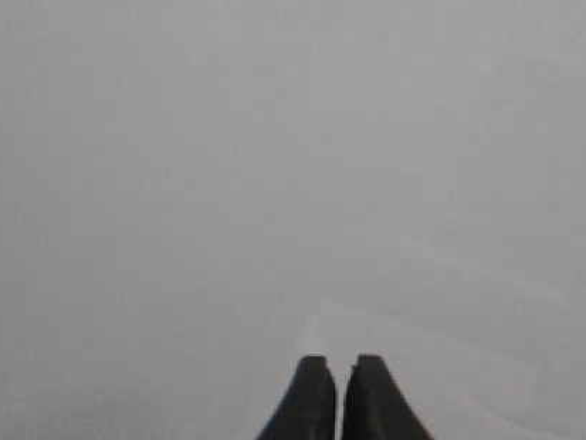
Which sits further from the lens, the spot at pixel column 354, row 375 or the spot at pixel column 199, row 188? The spot at pixel column 199, row 188
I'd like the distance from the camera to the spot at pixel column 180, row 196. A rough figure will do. Around 22 centimeters
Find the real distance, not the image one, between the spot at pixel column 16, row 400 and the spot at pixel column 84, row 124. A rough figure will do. Around 9 centimeters
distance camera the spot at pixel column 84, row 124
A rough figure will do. Around 22 centimeters
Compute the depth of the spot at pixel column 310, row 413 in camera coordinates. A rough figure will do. Around 9 centimeters
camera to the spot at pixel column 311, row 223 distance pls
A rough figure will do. Around 22 centimeters
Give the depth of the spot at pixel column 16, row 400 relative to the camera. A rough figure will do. Around 22 centimeters
